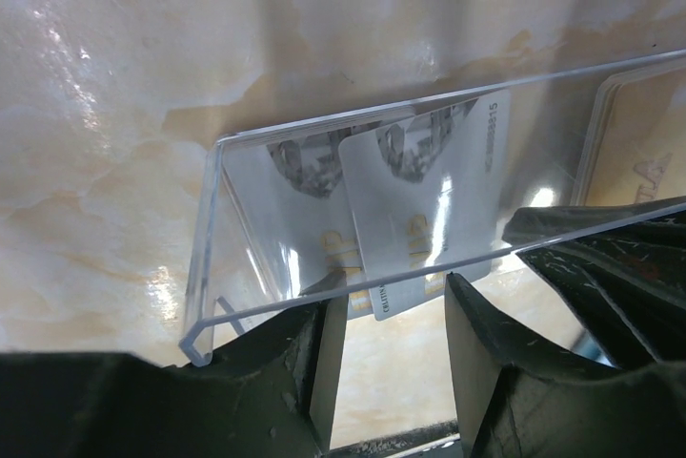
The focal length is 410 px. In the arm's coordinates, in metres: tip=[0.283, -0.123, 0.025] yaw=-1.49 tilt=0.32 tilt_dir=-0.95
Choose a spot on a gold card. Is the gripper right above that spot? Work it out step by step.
Gold card: at (675, 107)
Spot straight below the gripper: (386, 265)
Gap right in the image ~ 0.110 m
Gap up in the image ~ 0.049 m
Image right, in the arm's axes = (cos(yaw), sin(yaw)) = (cos(-1.49), sin(-1.49)) = (0.081, -0.997)
Image up, in the arm's axes = (-sin(yaw), cos(yaw)) = (0.997, 0.081)
Move = gap right * image right + gap up * image up = 0.110 * (0.081, -0.997) + 0.049 * (0.997, 0.081) = (0.058, -0.106) m
Goal = tip + move = (0.283, -0.123) + (0.058, -0.106) = (0.341, -0.229) m
Length of the move = sqrt(0.058**2 + (-0.106)**2) = 0.121 m
Lined up (within 0.02 m)? 0.121 >= 0.02, so no
